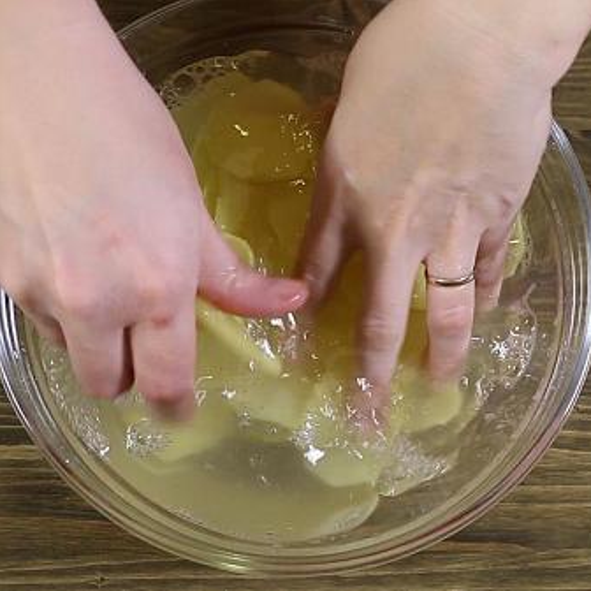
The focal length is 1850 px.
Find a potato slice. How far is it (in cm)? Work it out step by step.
Pixel: (173, 433)
Edges: (124, 433), (234, 428)
Size in the image = √((234 − 124)² + (433 − 428)²) = 110 px
Physical size ≈ 4.7 cm
Distance from the camera = focal length × physical size ÷ size in the image = 1850 × 4.7 ÷ 110 = 79.0 cm
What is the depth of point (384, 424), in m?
0.787
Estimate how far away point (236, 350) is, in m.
0.770
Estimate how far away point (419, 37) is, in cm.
69.4
